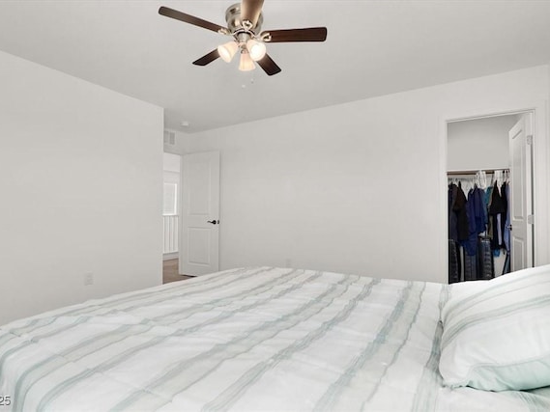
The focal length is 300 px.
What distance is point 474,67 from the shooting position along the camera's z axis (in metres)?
2.84

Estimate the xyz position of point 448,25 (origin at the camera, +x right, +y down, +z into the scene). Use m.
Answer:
(1.23, -1.28, 2.21)

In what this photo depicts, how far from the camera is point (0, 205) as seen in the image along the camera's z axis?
95.2 inches

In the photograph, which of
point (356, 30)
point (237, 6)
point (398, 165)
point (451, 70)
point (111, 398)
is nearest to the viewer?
point (111, 398)

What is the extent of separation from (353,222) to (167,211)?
475cm

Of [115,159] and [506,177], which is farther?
[506,177]

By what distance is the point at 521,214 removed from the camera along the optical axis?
311 cm

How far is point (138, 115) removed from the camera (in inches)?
139

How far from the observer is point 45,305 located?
8.80ft

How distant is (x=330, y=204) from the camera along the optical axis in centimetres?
383

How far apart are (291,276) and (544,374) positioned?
151 centimetres

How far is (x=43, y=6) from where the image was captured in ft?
6.34

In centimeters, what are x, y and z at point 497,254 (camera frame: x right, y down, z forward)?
(300, 65, 422)

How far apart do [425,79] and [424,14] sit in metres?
1.12

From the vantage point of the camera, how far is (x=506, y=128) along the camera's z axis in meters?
4.43

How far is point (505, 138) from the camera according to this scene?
4428mm

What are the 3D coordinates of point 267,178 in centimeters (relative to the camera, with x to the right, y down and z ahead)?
(-12, -38, 430)

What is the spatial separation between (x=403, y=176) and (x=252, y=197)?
202 centimetres

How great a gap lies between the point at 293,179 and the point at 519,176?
2.43 meters

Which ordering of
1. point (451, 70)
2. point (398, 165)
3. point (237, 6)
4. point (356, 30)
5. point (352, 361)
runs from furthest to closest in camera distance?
point (398, 165) > point (451, 70) > point (356, 30) > point (237, 6) > point (352, 361)

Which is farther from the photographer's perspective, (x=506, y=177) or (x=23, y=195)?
(x=506, y=177)

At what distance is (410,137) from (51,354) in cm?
350

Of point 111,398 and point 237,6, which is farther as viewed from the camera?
point 237,6
